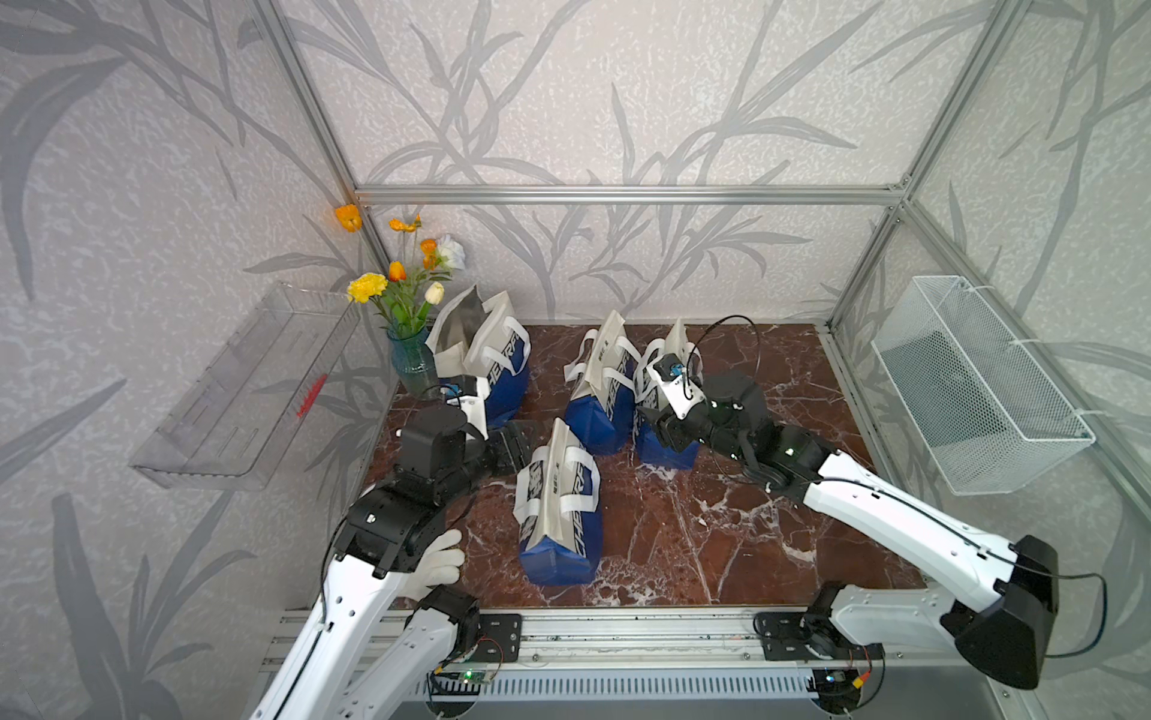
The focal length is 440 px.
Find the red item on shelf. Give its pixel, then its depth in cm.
(310, 398), 68.4 cm
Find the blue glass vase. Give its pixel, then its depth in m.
(413, 359), 0.989 m
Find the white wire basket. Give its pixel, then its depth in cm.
(1005, 433), 60.9 cm
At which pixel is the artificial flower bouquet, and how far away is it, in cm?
(403, 297), 93.2 cm
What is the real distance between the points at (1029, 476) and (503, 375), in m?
0.903
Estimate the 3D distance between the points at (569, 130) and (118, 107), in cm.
63.8
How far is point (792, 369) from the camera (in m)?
1.137
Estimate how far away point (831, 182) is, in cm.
96.9
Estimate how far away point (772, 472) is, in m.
0.519
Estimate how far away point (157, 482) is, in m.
0.559
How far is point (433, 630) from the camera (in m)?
0.610
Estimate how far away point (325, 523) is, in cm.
89.9
